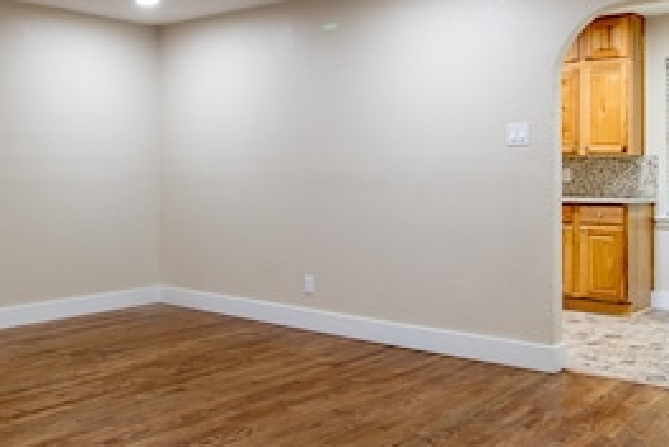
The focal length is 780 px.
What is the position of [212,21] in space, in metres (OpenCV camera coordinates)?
(-1.03, -1.69, 6.29)

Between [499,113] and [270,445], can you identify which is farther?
[499,113]

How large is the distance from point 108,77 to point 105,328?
2121mm

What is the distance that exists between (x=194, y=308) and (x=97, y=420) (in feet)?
9.59

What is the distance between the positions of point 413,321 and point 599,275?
6.84 ft

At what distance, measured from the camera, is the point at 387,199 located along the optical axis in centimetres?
545

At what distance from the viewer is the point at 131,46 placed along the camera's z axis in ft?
21.2

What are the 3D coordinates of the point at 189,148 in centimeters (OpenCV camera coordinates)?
(-127, -65, 656)

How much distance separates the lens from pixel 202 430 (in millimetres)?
3568

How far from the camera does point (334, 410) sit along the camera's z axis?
12.9 feet

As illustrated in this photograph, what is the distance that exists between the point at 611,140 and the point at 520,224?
232 centimetres

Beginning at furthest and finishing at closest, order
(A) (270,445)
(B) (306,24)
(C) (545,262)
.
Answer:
(B) (306,24) → (C) (545,262) → (A) (270,445)

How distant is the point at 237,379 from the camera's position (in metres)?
4.44

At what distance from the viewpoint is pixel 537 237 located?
4.80 m

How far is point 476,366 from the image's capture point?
16.0ft

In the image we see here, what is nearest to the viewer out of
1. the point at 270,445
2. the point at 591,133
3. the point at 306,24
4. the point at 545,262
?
the point at 270,445

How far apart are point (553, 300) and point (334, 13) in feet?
8.14

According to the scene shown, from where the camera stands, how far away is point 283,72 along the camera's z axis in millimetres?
5917

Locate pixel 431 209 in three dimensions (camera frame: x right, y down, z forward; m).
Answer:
(0.61, -0.10, 5.24)

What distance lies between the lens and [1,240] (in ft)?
18.3

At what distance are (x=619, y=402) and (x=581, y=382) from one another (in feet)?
1.25

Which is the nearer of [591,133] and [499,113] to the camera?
[499,113]

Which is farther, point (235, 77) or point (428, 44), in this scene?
point (235, 77)
